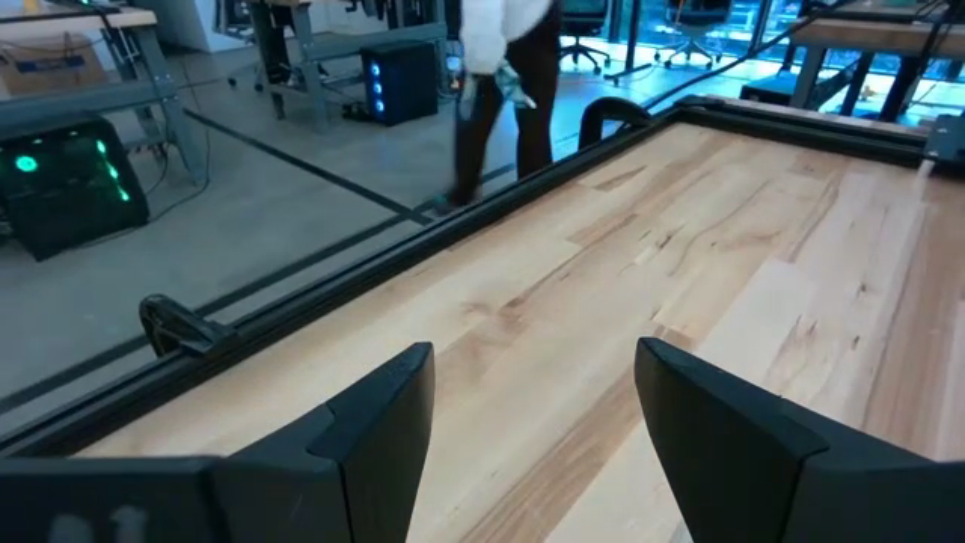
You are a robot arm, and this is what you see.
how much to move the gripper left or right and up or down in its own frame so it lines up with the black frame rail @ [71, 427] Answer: Left by 0.246 metres, then down by 0.118 metres
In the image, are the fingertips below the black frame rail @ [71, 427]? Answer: No
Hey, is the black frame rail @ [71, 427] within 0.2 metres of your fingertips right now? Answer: No
